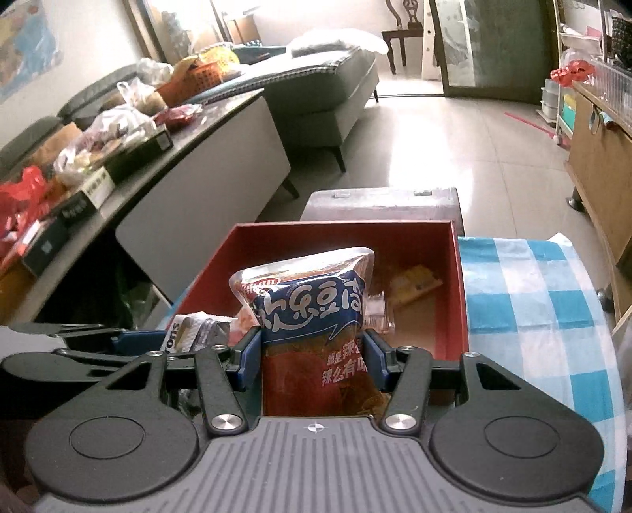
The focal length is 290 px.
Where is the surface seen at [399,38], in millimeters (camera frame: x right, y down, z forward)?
(722, -1988, 1901)

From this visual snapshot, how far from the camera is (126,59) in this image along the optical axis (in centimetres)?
146.2

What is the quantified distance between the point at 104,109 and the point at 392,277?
177.3 centimetres

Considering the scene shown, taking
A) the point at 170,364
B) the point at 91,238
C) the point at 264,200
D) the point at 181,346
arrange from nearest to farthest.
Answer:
1. the point at 170,364
2. the point at 181,346
3. the point at 91,238
4. the point at 264,200

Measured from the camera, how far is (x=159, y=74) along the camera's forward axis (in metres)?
0.961

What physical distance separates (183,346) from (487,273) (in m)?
0.333

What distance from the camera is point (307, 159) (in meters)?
1.195

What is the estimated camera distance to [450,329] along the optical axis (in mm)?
255

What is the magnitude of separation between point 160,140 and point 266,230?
0.379 m

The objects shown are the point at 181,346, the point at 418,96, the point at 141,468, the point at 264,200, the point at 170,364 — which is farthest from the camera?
the point at 418,96

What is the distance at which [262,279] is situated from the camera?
145 millimetres

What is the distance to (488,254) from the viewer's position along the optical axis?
1.110ft

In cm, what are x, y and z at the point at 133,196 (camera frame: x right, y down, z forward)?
(-32.4, -12.5, 44.0)

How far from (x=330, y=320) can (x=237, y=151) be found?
672mm

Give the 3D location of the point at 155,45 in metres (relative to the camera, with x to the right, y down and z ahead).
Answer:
(-1.327, -1.837, 1.631)

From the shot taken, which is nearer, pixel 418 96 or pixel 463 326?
pixel 463 326

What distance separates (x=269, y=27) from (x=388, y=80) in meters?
1.629

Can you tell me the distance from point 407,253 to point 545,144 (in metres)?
1.156

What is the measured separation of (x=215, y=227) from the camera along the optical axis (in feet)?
2.133

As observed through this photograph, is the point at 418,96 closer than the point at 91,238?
No

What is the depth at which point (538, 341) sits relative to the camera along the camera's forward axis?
9.18 inches

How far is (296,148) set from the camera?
3.273ft

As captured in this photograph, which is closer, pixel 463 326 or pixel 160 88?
pixel 463 326
